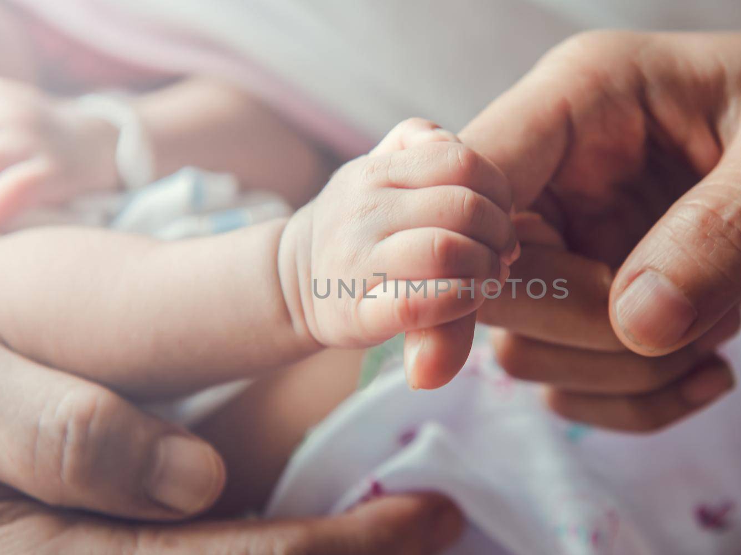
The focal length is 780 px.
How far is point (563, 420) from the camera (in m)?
0.375
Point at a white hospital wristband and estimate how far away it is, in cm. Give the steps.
Location: (128, 140)
Edges: (100, 93), (149, 184)
Size in pixels = √((149 - 100)² + (184 - 93)²) = 103 px
Physical size ≈ 3.8 cm
Distance from the camera = focal length · physical size / size in pixels = 780 · 3.8 / 103 = 28.8 cm
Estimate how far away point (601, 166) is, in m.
0.326
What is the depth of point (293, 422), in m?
0.314
